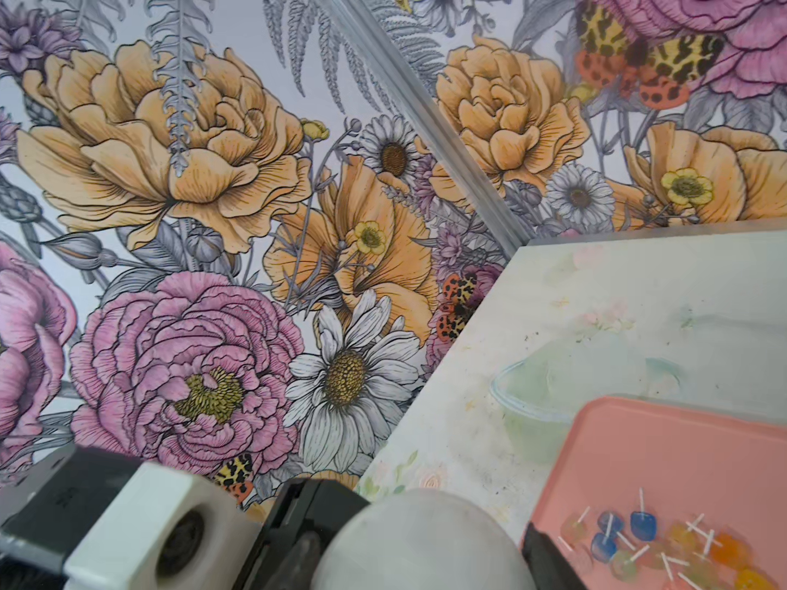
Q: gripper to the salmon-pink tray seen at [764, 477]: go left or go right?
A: Right
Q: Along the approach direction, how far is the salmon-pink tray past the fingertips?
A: 16 cm
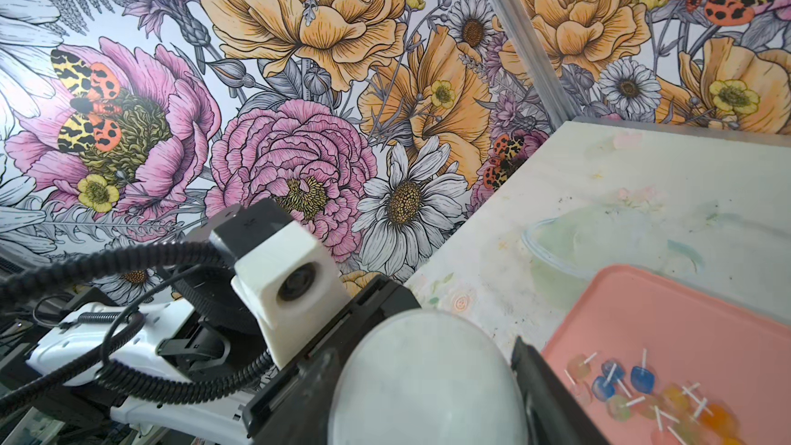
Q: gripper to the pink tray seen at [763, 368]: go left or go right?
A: Right
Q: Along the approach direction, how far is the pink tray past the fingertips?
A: 13 cm
